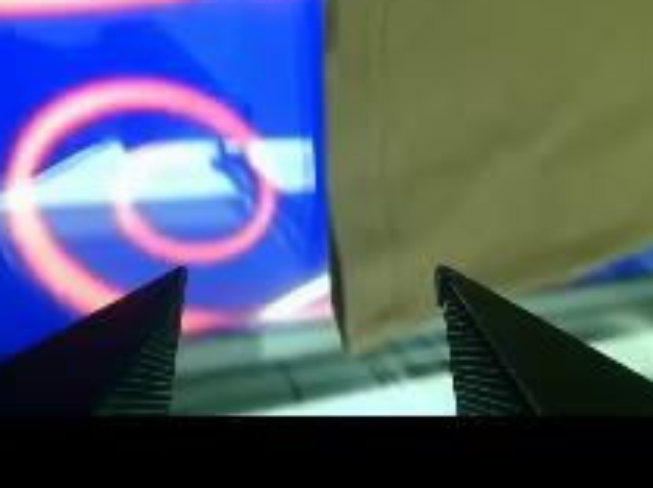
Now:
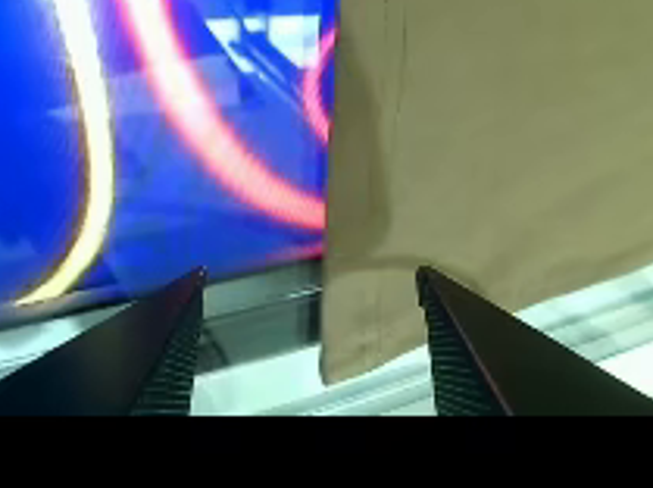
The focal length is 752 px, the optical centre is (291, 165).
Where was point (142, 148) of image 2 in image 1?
moved
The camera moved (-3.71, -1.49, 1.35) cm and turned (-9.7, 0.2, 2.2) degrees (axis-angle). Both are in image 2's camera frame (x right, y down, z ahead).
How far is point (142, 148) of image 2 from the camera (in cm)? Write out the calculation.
Match in image 1: it moved, so can't triangulate
Depth ≈ 18.7 cm
